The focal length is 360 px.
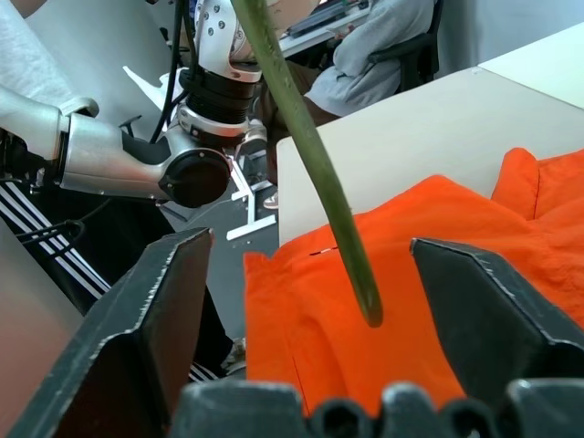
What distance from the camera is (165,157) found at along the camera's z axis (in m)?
0.34

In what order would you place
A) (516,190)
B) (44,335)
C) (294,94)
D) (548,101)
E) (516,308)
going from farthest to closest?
(548,101) > (516,190) > (44,335) > (294,94) > (516,308)

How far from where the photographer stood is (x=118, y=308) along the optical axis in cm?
6.1

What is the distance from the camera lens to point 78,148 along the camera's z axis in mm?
305

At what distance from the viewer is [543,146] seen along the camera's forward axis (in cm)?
38.8

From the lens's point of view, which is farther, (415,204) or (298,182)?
(298,182)

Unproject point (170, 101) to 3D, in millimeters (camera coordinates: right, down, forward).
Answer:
(-106, -107, 329)

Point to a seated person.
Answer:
[373,45]

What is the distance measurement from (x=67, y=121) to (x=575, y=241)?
1.322ft

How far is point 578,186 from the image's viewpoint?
291 millimetres

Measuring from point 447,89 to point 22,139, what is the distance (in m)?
0.59

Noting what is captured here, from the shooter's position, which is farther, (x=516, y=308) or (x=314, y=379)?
(x=314, y=379)

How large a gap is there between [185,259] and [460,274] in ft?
0.20

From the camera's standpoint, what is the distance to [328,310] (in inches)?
11.75

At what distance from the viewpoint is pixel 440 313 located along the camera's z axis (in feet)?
0.29

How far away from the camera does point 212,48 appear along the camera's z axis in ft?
0.92

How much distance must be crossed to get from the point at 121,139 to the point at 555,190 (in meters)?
0.38

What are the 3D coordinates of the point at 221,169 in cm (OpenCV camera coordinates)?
(-6.1, -4.6, 34.1)
